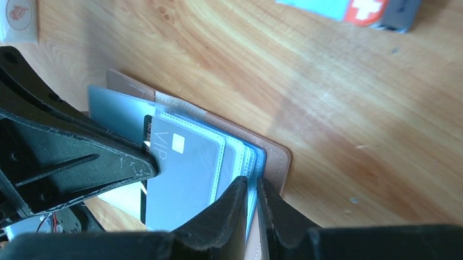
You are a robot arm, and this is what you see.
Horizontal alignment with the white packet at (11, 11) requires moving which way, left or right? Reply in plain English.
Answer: Left, no doubt.
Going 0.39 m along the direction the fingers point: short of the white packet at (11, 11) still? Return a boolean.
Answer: False
